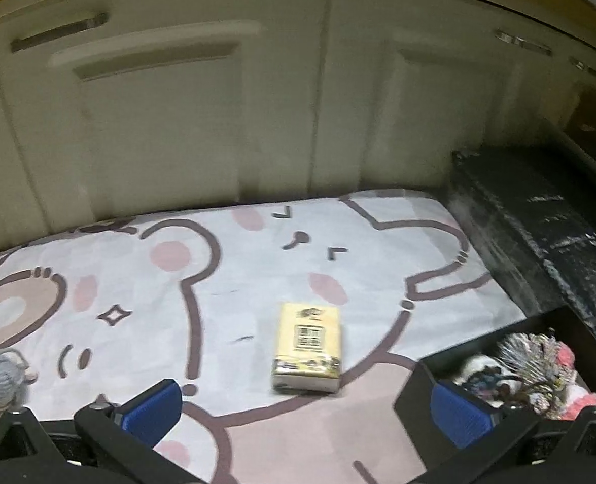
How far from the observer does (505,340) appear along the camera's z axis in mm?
282

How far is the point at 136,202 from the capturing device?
0.440 metres

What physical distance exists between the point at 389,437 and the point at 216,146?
1.147 feet

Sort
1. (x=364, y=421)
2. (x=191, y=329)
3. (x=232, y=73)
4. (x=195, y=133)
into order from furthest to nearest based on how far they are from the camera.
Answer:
(x=195, y=133), (x=232, y=73), (x=191, y=329), (x=364, y=421)

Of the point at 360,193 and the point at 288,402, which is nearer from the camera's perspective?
the point at 288,402

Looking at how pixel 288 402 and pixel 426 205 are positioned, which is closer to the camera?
pixel 288 402

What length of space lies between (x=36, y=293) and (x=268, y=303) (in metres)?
0.270

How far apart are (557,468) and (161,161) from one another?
44.1 centimetres

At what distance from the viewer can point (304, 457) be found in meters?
0.248

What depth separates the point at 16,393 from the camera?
261 mm

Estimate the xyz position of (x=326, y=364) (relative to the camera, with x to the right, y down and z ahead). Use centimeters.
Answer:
(2.3, 9.6, 28.6)

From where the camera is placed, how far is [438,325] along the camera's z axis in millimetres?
354

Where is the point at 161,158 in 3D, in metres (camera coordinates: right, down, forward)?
(-0.156, -0.100, 0.412)

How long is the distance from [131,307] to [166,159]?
17.4 cm

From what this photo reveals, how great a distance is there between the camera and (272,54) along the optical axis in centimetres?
36.2

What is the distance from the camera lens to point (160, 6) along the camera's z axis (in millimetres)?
293

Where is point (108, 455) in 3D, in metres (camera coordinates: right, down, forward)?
(-0.043, 0.046, 0.066)

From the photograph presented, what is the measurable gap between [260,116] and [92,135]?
19.0 cm

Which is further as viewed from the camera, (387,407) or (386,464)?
(387,407)

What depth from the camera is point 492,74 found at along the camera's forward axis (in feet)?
1.393

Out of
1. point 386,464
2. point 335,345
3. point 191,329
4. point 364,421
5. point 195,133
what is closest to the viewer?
point 386,464

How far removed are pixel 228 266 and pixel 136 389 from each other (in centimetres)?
16.2

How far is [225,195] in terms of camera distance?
0.470 metres
